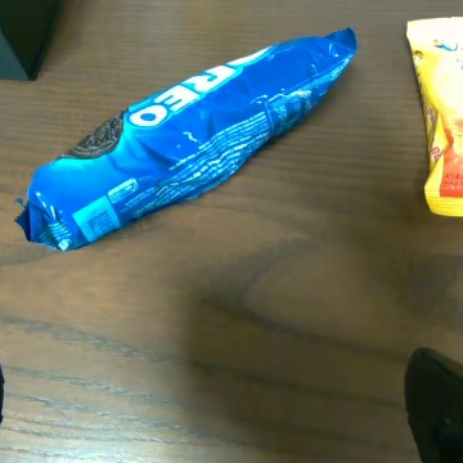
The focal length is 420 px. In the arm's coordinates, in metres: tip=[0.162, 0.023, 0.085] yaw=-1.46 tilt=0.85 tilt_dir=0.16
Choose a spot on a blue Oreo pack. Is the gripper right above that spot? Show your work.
Blue Oreo pack: pixel (183, 129)
Spot straight below the gripper: (210, 398)
Offset right in the image ≈ -0.010 m
Offset up in the image ≈ 0.115 m
Image right, in the arm's axes = (cos(yaw), sin(yaw)) = (cos(-1.46), sin(-1.46)) = (0.111, -0.994)
Image up, in the arm's axes = (-sin(yaw), cos(yaw)) = (0.994, 0.111)
Move = offset right × image right + offset up × image up = -0.010 × (0.111, -0.994) + 0.115 × (0.994, 0.111) = (0.113, 0.023) m
Target = tip + move = (0.162, 0.023) + (0.113, 0.023) = (0.275, 0.046) m
Length of the move = √(0.113² + 0.023²) = 0.115 m
Lined up (within 0.02 m)? 0.115 ≥ 0.02, so no
